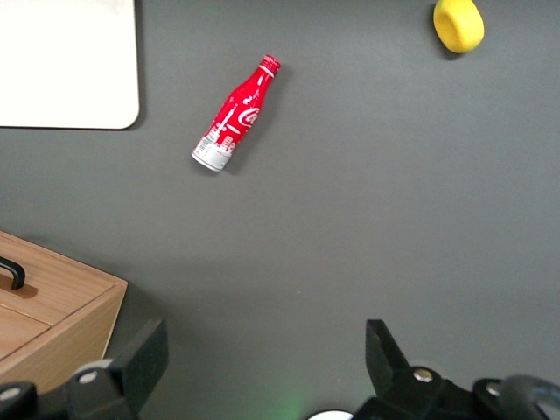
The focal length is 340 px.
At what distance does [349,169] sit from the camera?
0.547m

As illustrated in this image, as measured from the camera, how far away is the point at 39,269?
0.527 m

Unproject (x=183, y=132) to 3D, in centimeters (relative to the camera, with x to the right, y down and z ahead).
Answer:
(-16.4, -12.7, 54.6)

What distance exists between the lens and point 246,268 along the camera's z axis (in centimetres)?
57.9

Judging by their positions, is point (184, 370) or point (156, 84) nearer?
point (156, 84)

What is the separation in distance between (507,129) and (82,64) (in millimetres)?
685

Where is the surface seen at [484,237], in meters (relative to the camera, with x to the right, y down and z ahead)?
(0.335, 0.045, 0.560)

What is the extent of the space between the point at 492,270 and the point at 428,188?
18.3cm

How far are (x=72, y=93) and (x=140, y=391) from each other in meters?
0.574

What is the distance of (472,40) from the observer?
1.588 ft

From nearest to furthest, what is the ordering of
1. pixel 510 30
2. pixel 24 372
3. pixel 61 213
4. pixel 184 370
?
1. pixel 24 372
2. pixel 510 30
3. pixel 61 213
4. pixel 184 370

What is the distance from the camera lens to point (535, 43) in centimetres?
51.2

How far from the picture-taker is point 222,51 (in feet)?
1.724

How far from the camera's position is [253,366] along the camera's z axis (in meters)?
0.608

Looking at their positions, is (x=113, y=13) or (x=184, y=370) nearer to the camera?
(x=113, y=13)

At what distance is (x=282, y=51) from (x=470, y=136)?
32.8 cm

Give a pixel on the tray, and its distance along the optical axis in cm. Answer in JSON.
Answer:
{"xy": [66, 61], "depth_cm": 53.3}

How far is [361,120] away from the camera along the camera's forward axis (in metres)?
0.535
